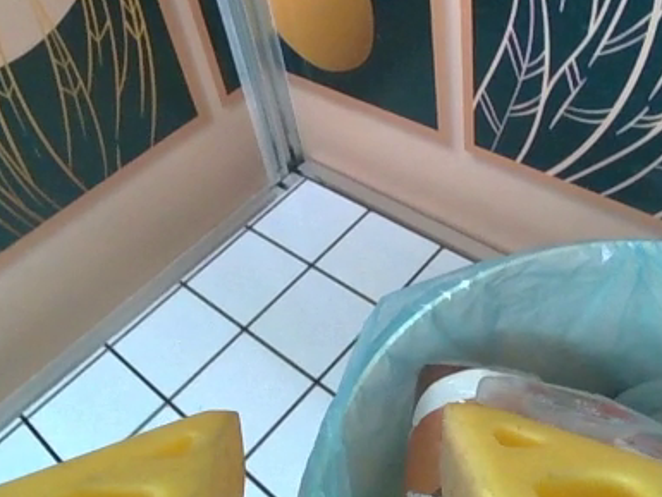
Quick one: is the bin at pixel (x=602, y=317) leftward of the tool tip? (yes/no)
Answer:
No
0.1 meters forward along the gripper axis — would that still leave it short of the bin? (yes/no)
Answer:
Yes
